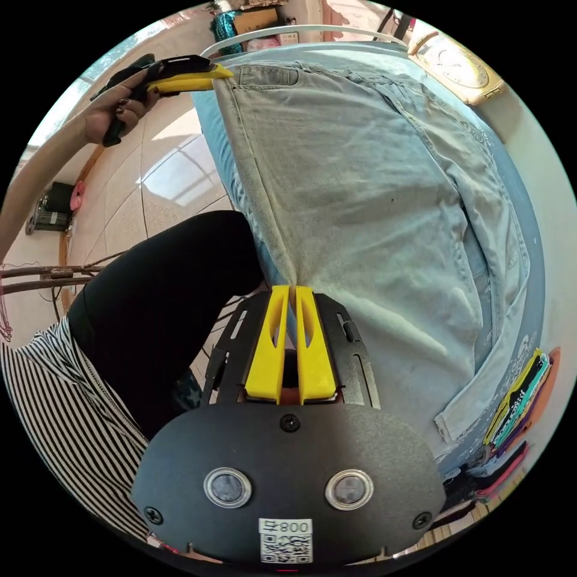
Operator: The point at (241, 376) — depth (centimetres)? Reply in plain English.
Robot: The point at (241, 376) sits 6.3cm from the camera.
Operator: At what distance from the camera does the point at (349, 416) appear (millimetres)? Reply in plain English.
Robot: In camera coordinates, the point at (349, 416) has a depth of 46mm.
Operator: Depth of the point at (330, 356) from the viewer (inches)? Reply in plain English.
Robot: The camera sees the point at (330, 356) at a depth of 2.9in.
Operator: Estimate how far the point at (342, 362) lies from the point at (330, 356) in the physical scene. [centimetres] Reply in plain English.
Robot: The distance separating the point at (330, 356) and the point at (342, 362) is roughly 0.7cm.
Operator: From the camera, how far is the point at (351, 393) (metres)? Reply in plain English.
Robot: The camera sees the point at (351, 393) at a depth of 0.059m.
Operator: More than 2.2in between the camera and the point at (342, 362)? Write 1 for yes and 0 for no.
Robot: 1
